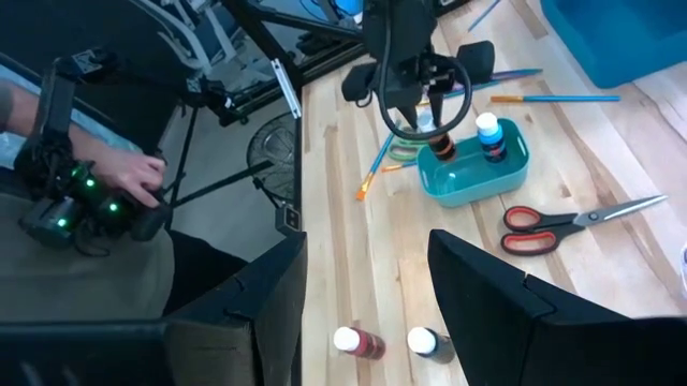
1. So is the white cap located at column 421, row 338 left of the fingers, or right of them? Answer in JSON.
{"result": "right"}
2. Does the TCP fall short of the white cap located at column 421, row 338 after 10cm along its heading? Answer in JSON.
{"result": true}
3. Would you say the end effector should go up or down, in its camera view, to point directly at the white cap located at column 421, row 338? Answer in JSON.
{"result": "down"}
